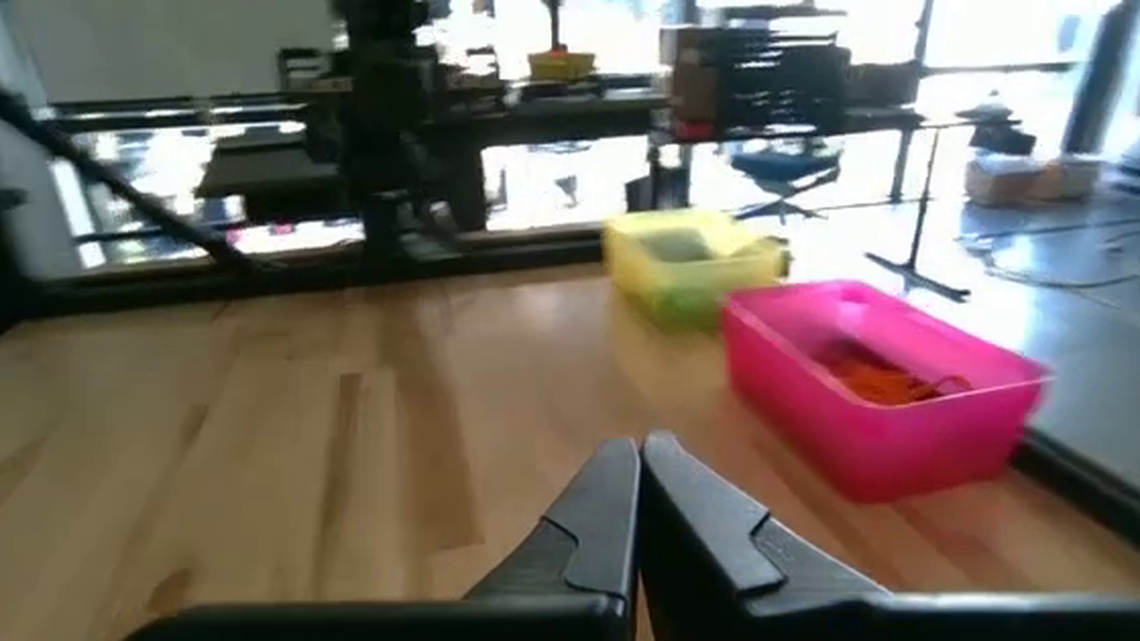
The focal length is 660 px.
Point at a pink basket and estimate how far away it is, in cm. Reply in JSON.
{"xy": [927, 446], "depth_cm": 35.5}
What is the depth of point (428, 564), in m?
0.335
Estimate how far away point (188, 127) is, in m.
2.807
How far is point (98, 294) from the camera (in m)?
0.662
